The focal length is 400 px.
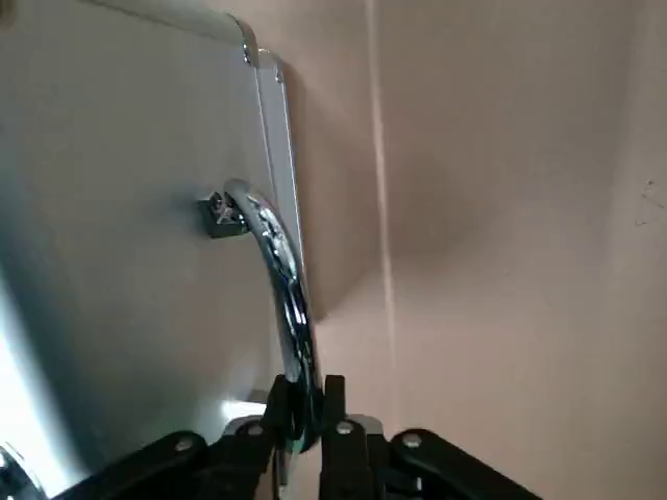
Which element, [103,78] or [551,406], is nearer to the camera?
[103,78]

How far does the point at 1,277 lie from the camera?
9.6 cm

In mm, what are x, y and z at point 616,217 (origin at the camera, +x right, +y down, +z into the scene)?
(197, -24, 279)

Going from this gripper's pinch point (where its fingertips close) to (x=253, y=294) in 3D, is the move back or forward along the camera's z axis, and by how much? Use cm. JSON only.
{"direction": "forward", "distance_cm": 7.0}

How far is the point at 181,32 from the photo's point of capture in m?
0.17

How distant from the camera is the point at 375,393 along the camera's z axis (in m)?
0.40

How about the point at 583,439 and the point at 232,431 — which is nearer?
the point at 232,431

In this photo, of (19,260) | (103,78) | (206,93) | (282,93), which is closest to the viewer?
(19,260)

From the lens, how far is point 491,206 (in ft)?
1.00

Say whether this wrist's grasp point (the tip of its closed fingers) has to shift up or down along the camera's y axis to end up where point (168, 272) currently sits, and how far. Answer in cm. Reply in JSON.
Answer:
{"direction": "up", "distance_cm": 4.7}

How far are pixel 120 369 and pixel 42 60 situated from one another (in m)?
0.09

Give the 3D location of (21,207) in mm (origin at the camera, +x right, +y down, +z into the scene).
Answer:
(-78, -11, 99)

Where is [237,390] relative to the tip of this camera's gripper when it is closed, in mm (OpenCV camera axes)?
(-38, 12, 37)

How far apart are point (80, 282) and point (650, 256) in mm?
339

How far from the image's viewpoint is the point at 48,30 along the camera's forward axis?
109 millimetres

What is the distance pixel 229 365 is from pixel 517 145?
0.24 m

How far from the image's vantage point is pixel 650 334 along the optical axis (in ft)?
0.98

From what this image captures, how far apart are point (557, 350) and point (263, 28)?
1.142ft

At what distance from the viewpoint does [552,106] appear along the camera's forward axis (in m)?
0.27

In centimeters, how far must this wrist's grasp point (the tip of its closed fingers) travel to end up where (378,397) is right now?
27.0

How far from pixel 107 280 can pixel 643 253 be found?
0.33m

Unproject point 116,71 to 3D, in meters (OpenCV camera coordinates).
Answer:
(-0.071, -0.059, 0.130)

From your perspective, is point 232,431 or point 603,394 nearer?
point 232,431

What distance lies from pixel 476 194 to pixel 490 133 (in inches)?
1.75

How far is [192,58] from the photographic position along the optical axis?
18.1 cm

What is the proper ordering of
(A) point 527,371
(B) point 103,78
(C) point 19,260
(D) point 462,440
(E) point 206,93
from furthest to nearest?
(D) point 462,440
(A) point 527,371
(E) point 206,93
(B) point 103,78
(C) point 19,260

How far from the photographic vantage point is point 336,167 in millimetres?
332
